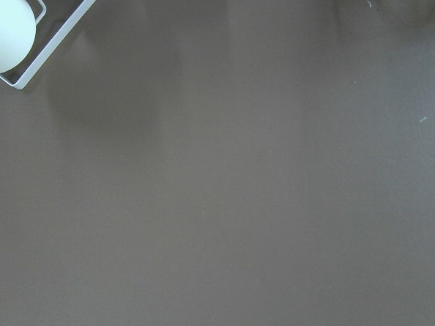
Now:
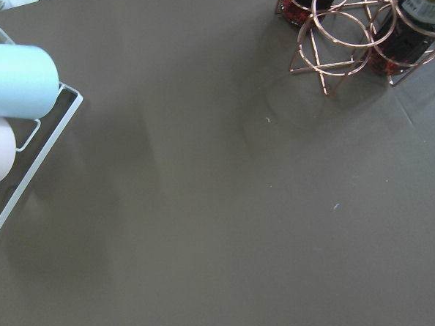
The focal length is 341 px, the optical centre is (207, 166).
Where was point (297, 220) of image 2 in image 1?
[375, 125]
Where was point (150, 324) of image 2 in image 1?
[191, 198]
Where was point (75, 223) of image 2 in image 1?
[126, 74]
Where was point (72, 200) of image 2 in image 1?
[127, 49]
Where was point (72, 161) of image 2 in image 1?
[133, 3]
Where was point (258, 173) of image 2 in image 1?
[343, 64]
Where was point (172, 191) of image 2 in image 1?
[241, 63]
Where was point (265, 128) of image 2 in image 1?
[364, 13]
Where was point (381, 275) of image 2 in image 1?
out of view
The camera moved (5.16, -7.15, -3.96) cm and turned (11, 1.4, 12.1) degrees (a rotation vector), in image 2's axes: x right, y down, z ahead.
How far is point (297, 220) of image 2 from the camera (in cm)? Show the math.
Same point in image 1: (375, 125)
Lens distortion: small
With the camera's turn undone = (375, 125) rotated by (-11, -1.4, -12.1) degrees = (357, 158)
Disparity in y = 158 - 220 = -62 px
Pixels from centre = 158 - 166 = -8 px
Depth = (focal length * move down - pixels from centre * move ahead) / disparity = (341 * (-7.15) - (-8) * (-3.96)) / (-62) = (-2438.15 - 31.68) / (-62) = -2469.83 / (-62) = 39.8 cm
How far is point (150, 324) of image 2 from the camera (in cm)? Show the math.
Same point in image 1: (191, 198)
Lens distortion: small
With the camera's turn undone = (191, 198) rotated by (-11, -1.4, -12.1) degrees = (196, 269)
Disparity in y = 269 - 324 = -55 px
Pixels from centre = 269 - 166 = 103 px
Depth = (focal length * move down - pixels from centre * move ahead) / disparity = (341 * (-7.15) - 103 * (-3.96)) / (-55) = (-2438.15 - (-407.88)) / (-55) = -2030.27 / (-55) = 36.9 cm
